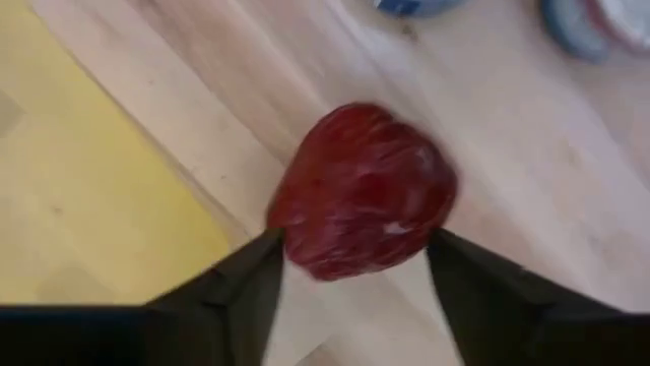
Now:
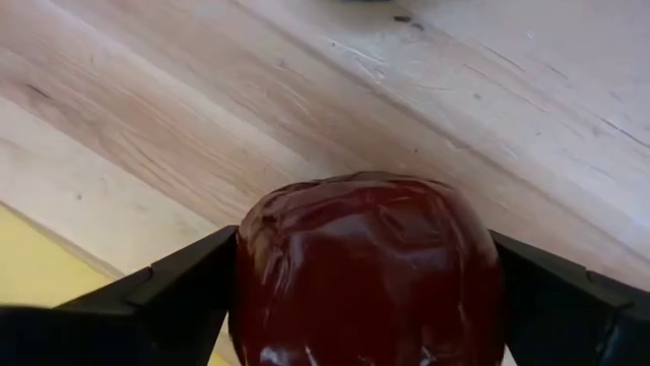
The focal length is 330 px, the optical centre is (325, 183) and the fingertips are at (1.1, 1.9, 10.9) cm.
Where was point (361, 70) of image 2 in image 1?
[374, 53]
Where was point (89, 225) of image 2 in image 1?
[151, 105]
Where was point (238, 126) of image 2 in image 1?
[286, 65]
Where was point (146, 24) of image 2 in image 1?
out of view
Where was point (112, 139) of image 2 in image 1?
[194, 50]
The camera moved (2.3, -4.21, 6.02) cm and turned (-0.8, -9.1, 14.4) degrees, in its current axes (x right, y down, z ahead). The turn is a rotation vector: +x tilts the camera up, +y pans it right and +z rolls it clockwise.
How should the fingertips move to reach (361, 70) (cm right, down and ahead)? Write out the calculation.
In image 1: (374, 53)
Lens distortion: small
Without the rotation = (374, 53) rotated by (0.8, 9.1, -14.4) degrees = (393, 29)
Shift in y = 29 − 70 = -41 px
Pixels from centre = 29 − 183 = -154 px
Depth = (focal length × move down − pixels from centre × move ahead) / shift = (330 × (-4.21) − (-154) × 6.02) / (-41) = (-1389.3 − (-927.08)) / (-41) = -462.22 / (-41) = 11.3 cm
Right of the camera = (x − centre x) × depth / focal length = (361 − 325) × 11.3 / 330 = 1.2 cm
Down from the camera = (y − centre y) × depth / focal length = (70 − 183) × 11.3 / 330 = -3.9 cm
Offset = (right, down, depth) − fingertips = (1.2, -3.9, 11.3) − (1.1, 1.9, 10.9) = (0.1, -5.8, 0.4) cm
Between the fingers? no
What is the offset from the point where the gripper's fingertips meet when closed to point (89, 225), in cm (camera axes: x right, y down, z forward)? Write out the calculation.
In image 1: (151, 105)
Lens distortion: small
Without the rotation = (151, 105) rotated by (0.8, 9.1, -14.4) degrees = (199, 142)
Shift in x = 199 − 89 = 110 px
Pixels from centre = 199 − 325 = -126 px
Depth = (focal length × move right − pixels from centre × move ahead) / shift = (330 × 2.3 − (-126) × 6.02) / 110 = (759 − (-758.52)) / 110 = 1517.52 / 110 = 13.8 cm
Right of the camera = (x − centre x) × depth / focal length = (89 − 325) × 13.8 / 330 = -9.9 cm
Down from the camera = (y − centre y) × depth / focal length = (225 − 183) × 13.8 / 330 = 1.8 cm
Offset = (right, down, depth) − fingertips = (-9.9, 1.8, 13.8) − (1.1, 1.9, 10.9) = (-11.0, -0.1, 2.9) cm
Between the fingers? no
